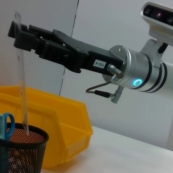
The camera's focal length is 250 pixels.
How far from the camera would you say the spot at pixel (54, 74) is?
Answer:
854 millimeters
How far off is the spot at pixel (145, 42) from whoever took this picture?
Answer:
832 millimeters
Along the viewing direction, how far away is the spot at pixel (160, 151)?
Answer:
746 millimeters
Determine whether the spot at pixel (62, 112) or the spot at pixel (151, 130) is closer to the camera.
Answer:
The spot at pixel (62, 112)
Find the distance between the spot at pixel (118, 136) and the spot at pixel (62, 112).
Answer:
282 millimeters
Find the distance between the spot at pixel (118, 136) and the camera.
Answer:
803 millimeters
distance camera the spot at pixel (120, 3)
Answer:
848 millimeters
